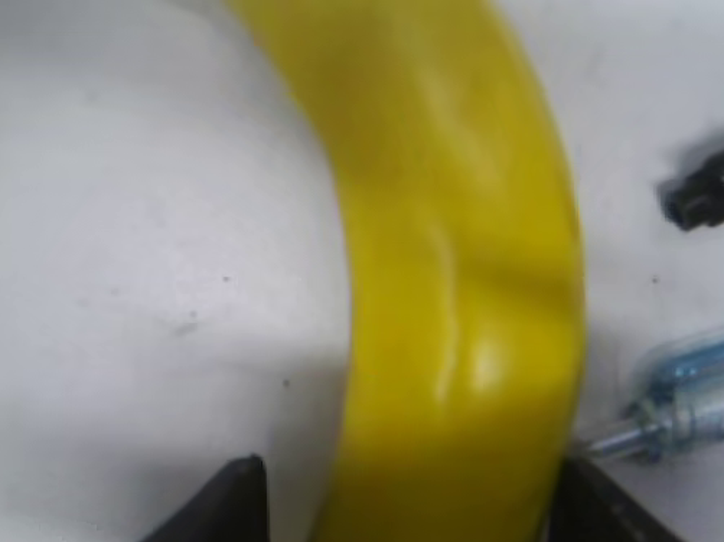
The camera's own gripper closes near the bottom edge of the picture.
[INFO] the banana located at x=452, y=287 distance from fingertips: 1.8 in
